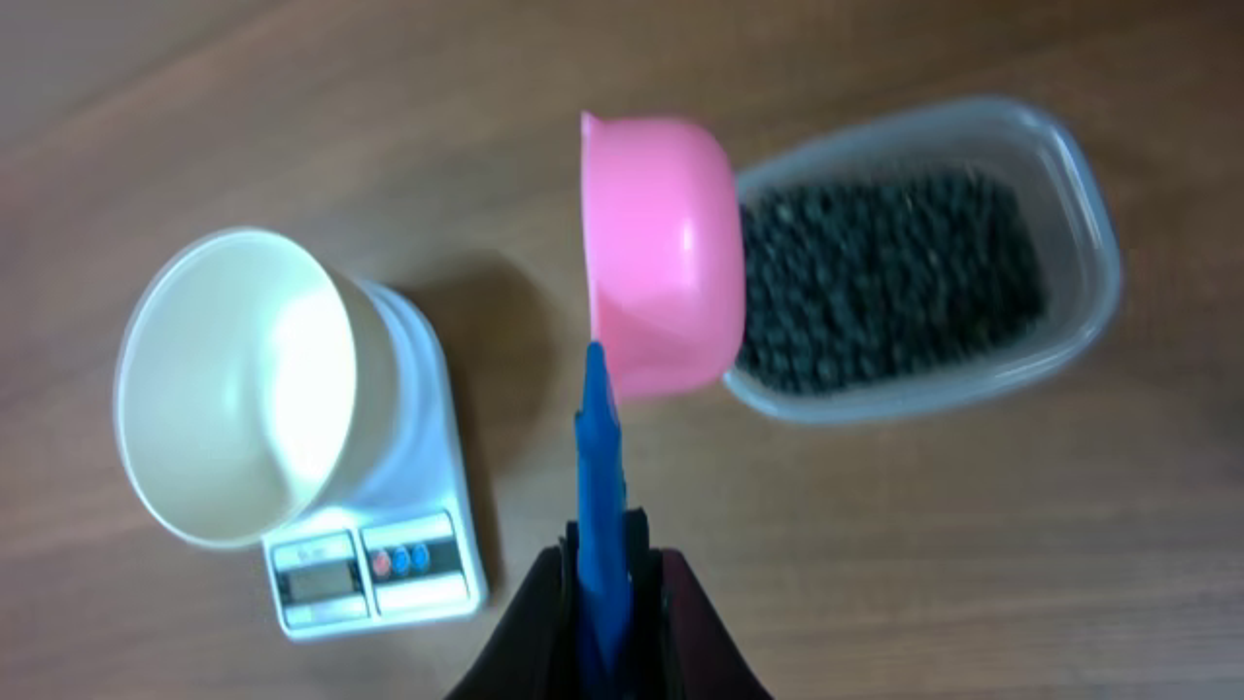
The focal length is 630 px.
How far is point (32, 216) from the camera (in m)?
0.569
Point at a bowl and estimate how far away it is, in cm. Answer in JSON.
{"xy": [992, 135], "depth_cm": 26.2}
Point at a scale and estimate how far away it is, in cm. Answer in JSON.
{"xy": [374, 562], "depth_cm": 38.6}
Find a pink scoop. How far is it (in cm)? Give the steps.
Location: (663, 236)
Opposite edges: (653, 119), (675, 393)
Size in pixels = √((675 − 653)² + (393 − 119)²) = 275 px
True size ≈ 5.7 cm
Depth = focal length × true size / size in pixels = 630 × 5.7 / 275 = 13.1 cm
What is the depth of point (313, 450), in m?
0.391
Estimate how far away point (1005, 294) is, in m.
0.280
